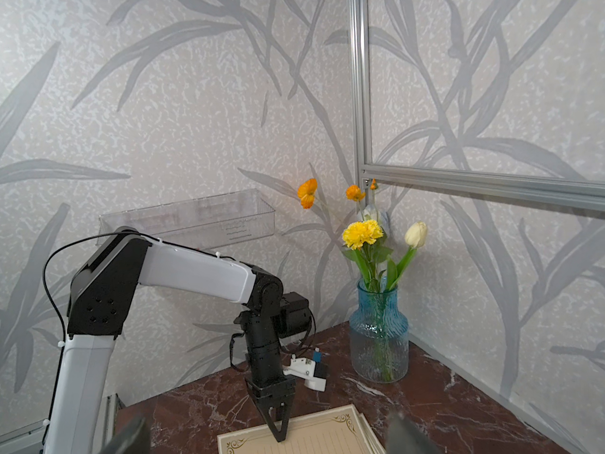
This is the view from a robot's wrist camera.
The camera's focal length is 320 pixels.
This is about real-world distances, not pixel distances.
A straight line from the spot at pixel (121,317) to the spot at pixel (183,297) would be 0.386 metres long.
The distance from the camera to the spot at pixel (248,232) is 0.680 metres.
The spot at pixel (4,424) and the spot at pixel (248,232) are 0.667 metres apart.
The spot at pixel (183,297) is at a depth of 0.740 metres.
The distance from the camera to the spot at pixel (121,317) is 0.365 metres.
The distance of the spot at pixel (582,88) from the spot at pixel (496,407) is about 0.505 metres.
